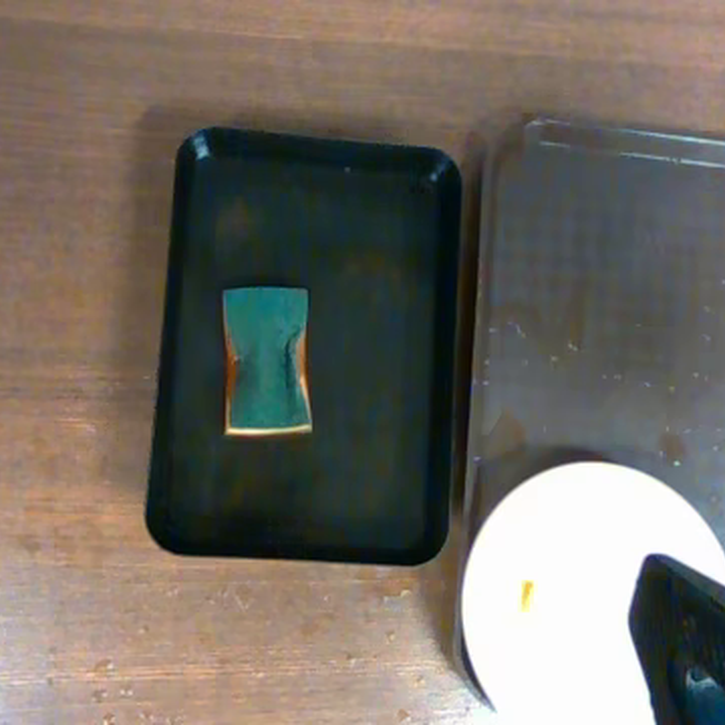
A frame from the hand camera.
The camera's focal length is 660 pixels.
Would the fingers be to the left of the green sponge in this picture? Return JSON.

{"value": false}

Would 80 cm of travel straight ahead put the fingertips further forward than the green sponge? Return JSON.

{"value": true}

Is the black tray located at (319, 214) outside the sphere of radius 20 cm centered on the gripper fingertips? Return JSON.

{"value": true}

